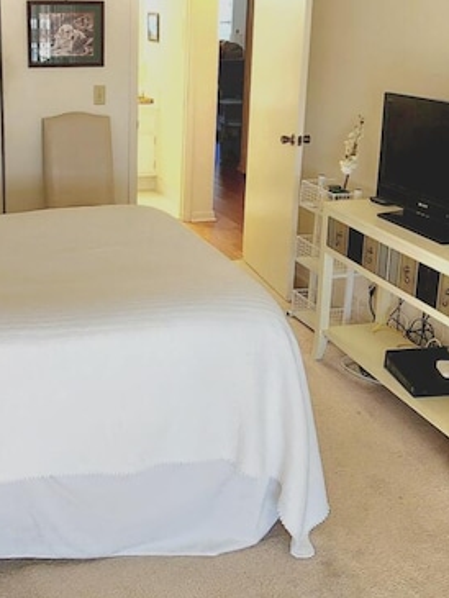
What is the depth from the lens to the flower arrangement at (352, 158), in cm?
364.8
